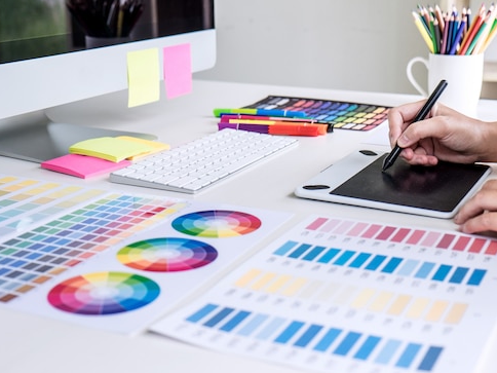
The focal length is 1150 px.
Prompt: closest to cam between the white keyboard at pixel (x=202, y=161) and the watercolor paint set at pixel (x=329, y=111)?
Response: the white keyboard

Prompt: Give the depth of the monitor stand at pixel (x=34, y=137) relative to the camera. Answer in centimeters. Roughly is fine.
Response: 134 cm

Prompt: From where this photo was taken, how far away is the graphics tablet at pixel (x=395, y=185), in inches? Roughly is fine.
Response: 45 in

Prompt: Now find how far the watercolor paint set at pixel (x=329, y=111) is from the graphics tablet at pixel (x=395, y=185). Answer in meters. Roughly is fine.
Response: 0.37 m

